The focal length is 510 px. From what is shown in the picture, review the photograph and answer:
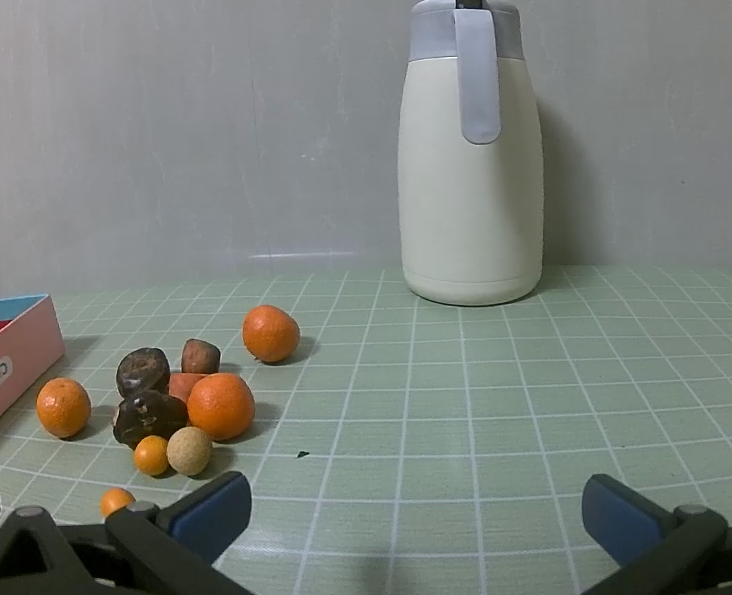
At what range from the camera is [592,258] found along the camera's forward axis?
1.710 feet

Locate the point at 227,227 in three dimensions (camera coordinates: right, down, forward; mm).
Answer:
(-163, -84, 584)

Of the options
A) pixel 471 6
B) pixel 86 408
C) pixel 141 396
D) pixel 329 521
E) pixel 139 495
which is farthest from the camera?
pixel 471 6

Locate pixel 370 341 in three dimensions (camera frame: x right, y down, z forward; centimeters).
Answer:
(0.4, 3.3, 38.0)

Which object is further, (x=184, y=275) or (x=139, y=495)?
(x=184, y=275)

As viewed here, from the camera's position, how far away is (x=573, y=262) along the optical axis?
1.731 ft

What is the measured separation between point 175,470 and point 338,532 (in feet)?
0.34

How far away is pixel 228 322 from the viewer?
0.44 metres

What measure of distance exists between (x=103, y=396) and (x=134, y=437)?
10.7 cm

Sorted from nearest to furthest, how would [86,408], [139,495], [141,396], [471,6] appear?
[139,495], [141,396], [86,408], [471,6]

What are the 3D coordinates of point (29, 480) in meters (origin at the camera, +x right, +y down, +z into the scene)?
(-0.208, 0.102, 0.247)

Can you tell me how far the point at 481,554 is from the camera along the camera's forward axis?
18.3 centimetres

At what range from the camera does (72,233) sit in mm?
622

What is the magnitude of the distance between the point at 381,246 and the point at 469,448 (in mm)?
340

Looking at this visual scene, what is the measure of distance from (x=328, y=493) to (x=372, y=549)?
0.04 m

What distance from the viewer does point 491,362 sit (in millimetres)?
334

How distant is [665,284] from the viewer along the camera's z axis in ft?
1.45

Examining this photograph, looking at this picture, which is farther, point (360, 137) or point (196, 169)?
point (196, 169)

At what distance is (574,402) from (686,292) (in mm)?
241

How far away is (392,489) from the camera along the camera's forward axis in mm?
228

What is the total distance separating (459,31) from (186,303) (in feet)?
1.18

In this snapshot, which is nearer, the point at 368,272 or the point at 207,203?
the point at 368,272

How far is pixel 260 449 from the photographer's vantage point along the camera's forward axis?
268 millimetres
